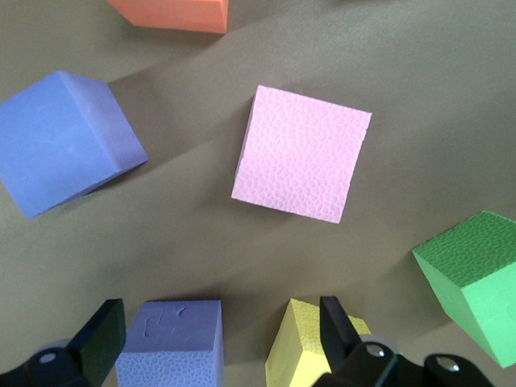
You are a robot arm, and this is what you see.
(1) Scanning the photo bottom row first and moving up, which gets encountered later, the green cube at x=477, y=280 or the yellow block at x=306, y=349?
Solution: the green cube
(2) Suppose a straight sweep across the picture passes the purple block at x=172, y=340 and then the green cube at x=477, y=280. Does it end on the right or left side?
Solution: right
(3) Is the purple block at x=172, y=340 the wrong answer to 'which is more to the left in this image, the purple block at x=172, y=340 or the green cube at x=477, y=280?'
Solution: no
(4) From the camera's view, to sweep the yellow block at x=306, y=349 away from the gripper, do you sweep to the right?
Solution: yes
